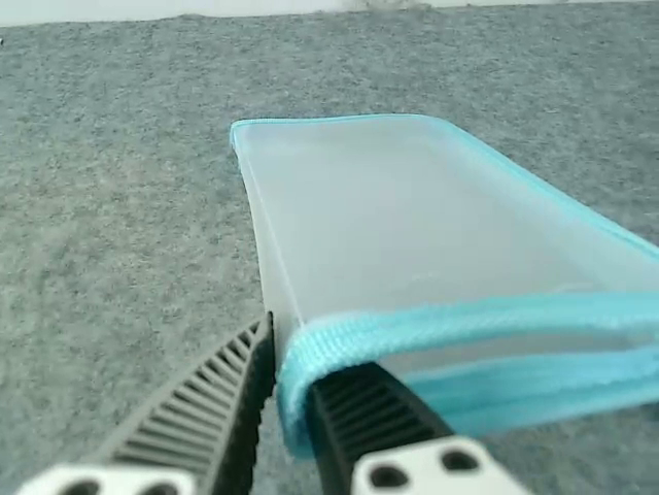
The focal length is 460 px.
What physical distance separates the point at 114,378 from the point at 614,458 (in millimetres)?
206

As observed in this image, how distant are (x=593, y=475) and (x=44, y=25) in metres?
0.483

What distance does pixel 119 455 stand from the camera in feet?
0.256

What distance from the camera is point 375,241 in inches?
8.21

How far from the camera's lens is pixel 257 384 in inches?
4.24

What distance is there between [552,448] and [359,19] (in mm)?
340

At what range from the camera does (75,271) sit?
0.237 m

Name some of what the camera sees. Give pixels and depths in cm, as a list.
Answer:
- pouch [412, 227]: 21.5 cm

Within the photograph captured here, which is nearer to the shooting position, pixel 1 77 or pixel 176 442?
pixel 176 442

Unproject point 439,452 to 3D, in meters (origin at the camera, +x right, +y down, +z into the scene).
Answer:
(0.018, 0.033, 0.075)

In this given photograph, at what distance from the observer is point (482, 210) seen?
224 millimetres

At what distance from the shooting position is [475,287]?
0.193 metres

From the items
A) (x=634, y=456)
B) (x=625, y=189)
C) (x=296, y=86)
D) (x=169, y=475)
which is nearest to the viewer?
(x=169, y=475)

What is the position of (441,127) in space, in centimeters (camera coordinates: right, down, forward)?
(6.7, -7.2, 27.6)

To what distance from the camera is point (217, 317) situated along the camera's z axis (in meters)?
0.219

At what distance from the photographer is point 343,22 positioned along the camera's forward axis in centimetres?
38.2

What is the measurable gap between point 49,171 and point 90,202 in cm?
4.1

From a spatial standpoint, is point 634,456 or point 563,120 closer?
point 634,456
